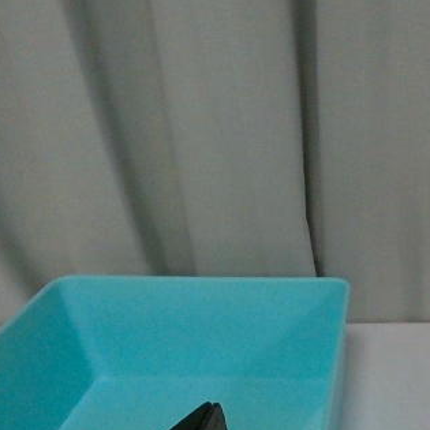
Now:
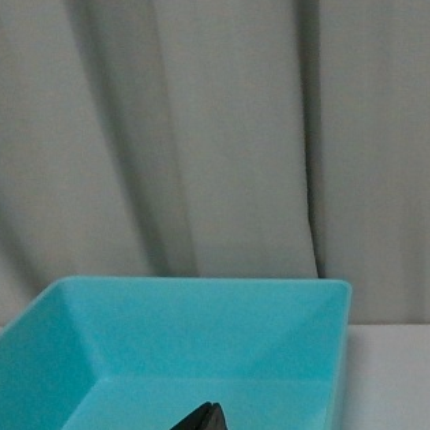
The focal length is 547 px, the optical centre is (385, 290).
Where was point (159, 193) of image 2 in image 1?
[156, 192]
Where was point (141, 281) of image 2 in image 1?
[139, 280]
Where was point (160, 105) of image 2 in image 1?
[157, 104]
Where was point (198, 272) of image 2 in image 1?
[196, 271]
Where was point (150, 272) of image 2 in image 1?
[148, 271]
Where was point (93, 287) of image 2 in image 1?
[91, 286]
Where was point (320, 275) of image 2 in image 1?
[318, 273]
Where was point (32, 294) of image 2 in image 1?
[29, 293]
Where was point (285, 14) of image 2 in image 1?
[283, 12]
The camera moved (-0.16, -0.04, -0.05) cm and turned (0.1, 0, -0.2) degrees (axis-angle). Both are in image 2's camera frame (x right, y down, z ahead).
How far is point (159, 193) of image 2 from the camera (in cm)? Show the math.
In image 1: (156, 192)
Lens distortion: small
Corrected for the turn = (156, 192) rotated by (-0.1, 0, 0.2) degrees = (156, 192)
Parallax in x = 156 - 159 = -3 px, too small to triangulate
Depth by eye ~ 49.1 cm
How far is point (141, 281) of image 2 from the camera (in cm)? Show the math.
In image 1: (139, 280)
Lens distortion: small
Corrected for the turn = (139, 280) rotated by (-0.1, 0, 0.2) degrees = (139, 280)
Parallax in x = 139 - 141 = -2 px, too small to triangulate
Depth by eye ~ 43.2 cm
